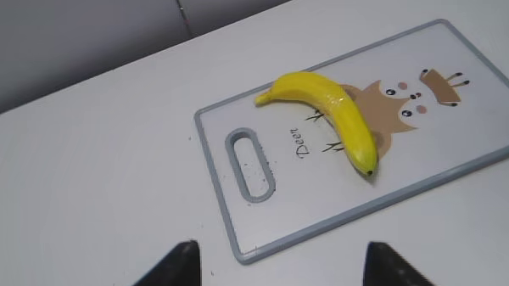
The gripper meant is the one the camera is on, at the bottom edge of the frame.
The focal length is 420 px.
For this frame, decide whether the end effector is aligned with the banana seen at (310, 87) to within 2 centimetres.
no
Can you see if the cutting board seen at (445, 115) is left of the fingertips?
no
Would a 80 centimetres advance of the TCP along its approach vector fall short of the cutting board seen at (445, 115)?
no
